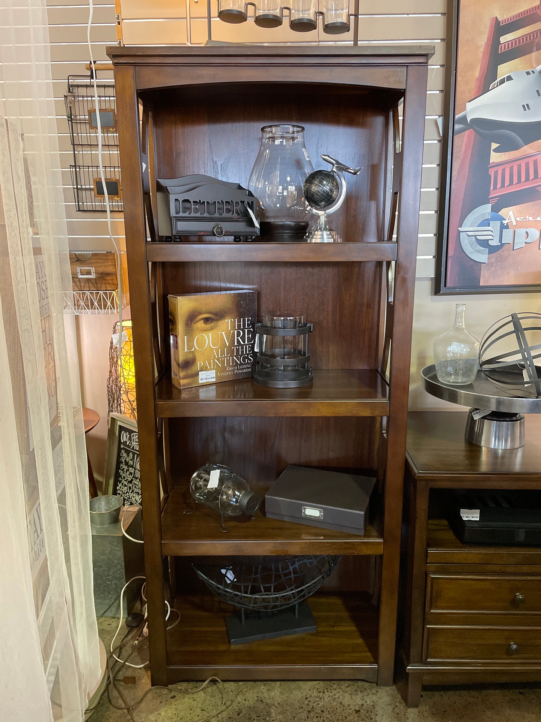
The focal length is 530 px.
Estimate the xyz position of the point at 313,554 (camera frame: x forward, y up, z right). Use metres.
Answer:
(1.50, -0.54, 0.12)

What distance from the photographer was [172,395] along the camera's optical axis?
1445 mm

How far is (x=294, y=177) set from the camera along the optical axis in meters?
1.47

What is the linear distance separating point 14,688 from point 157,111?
1.46m

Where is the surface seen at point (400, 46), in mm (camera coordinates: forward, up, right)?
(1218, 718, 297)

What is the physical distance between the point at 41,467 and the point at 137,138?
790mm

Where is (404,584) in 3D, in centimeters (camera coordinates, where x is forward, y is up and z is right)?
(162, -68, 41)

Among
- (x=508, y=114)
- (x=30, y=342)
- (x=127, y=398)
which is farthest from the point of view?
(x=127, y=398)

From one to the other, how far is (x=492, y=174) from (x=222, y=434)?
121cm

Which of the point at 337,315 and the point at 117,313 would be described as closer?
the point at 337,315

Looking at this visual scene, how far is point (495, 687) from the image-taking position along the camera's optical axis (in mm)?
1632

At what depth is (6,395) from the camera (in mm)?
993

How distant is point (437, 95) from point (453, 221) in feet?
1.29

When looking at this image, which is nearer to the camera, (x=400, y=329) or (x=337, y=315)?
(x=400, y=329)

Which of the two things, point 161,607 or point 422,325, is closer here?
point 161,607

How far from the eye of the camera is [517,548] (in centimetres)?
146

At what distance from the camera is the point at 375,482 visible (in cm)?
167

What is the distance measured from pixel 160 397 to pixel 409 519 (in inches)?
30.2

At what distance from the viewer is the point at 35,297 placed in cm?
108

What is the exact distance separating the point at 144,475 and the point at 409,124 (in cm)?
112

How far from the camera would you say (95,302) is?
2.15m

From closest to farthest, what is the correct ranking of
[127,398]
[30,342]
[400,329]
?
1. [30,342]
2. [400,329]
3. [127,398]

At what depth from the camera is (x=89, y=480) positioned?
7.14 ft
